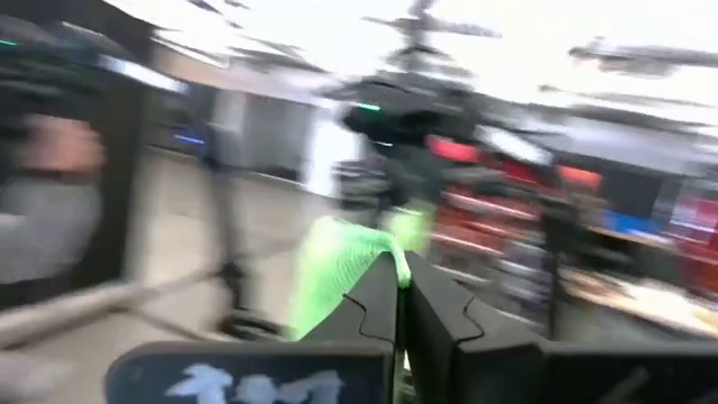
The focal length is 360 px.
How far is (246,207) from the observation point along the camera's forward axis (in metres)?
3.935

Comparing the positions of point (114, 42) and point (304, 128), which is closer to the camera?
point (114, 42)

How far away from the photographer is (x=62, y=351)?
5.720ft

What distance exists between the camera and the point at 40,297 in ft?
6.532

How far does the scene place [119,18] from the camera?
6.614 ft

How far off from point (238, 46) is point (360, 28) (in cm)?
132.9

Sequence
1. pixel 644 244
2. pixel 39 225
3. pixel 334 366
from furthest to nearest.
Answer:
pixel 644 244
pixel 39 225
pixel 334 366

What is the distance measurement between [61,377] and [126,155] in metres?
1.259

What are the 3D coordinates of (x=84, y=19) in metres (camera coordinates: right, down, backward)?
(-1.408, -0.939, -1.839)

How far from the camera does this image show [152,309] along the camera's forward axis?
225.3 cm

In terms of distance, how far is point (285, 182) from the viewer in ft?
14.205

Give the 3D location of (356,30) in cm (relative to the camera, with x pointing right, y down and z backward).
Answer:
(-6.3, -178.1, -373.9)

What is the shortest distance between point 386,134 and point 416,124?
0.126 ft

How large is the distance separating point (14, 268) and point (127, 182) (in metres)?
0.727

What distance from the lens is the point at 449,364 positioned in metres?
0.062

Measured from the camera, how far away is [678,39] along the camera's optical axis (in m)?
3.180

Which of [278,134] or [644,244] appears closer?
[644,244]
